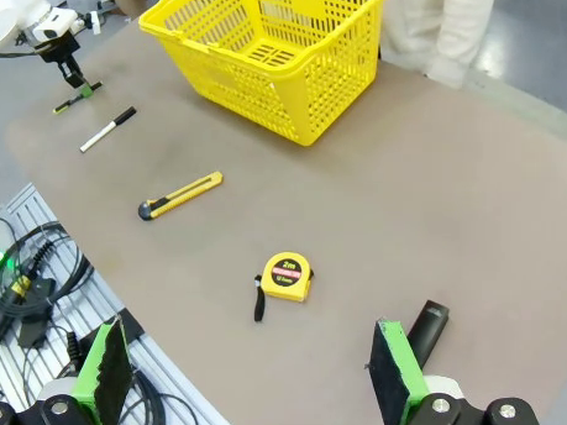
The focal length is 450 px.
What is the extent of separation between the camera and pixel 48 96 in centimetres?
97.1

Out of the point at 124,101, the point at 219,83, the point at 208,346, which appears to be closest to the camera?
the point at 208,346

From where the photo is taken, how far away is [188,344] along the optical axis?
55.1 cm

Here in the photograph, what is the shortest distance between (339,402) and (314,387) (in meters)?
0.034

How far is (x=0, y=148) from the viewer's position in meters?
2.533

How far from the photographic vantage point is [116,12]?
10.262 feet

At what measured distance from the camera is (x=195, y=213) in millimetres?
666

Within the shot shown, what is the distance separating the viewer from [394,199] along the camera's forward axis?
0.603 meters

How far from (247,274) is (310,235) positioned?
0.326ft

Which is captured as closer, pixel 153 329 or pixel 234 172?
pixel 153 329

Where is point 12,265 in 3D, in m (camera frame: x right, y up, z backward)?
(-0.594, -0.123, -0.860)

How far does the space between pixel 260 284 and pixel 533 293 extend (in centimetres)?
34.4

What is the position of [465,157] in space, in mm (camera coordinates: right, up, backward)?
(265, 77, -612)

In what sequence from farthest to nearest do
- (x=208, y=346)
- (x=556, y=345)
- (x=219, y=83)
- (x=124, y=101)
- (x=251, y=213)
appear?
(x=124, y=101) → (x=219, y=83) → (x=251, y=213) → (x=208, y=346) → (x=556, y=345)

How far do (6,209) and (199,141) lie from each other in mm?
611

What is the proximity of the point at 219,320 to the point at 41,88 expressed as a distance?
9.830 ft

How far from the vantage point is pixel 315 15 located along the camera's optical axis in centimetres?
72.5

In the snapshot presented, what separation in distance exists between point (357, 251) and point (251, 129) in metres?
0.291

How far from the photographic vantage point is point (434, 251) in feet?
1.800

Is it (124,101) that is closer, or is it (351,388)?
(351,388)

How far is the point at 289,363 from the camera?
1.675 ft

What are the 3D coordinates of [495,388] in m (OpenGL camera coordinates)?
(0.241, -0.198, -0.439)
